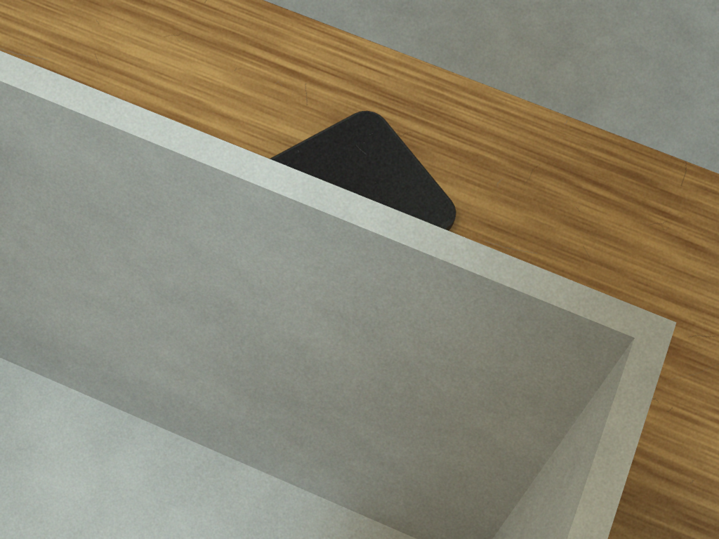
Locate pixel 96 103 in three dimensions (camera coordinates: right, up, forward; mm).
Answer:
(-63, 40, 282)

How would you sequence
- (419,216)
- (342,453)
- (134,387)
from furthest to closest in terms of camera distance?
1. (419,216)
2. (134,387)
3. (342,453)

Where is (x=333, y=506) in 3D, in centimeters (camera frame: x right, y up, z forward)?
(-1.0, -9.4, 46.3)

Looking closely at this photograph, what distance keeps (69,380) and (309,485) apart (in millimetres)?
105

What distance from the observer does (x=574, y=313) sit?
26.7cm

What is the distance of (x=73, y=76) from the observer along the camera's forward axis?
21.70 inches

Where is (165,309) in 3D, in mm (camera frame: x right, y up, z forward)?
(-60, -12, 364)

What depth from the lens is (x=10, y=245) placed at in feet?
1.218

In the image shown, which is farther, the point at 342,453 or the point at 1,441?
the point at 1,441

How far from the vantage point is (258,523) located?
45.8 centimetres

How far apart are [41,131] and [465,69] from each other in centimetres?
148.1

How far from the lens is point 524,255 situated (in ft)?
1.726

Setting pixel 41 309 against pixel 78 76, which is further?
pixel 78 76

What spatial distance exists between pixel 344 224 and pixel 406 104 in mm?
293

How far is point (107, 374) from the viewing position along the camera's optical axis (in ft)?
1.450

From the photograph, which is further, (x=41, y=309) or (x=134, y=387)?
(x=134, y=387)

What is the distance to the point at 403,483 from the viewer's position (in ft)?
1.350

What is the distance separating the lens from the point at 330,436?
40.1cm

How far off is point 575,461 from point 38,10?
15.50 inches

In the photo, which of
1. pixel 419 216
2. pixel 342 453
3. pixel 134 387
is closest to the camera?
pixel 342 453

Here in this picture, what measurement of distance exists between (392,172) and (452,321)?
0.244 metres

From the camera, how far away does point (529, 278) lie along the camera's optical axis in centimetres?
27.0

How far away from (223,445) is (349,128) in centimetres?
16.4
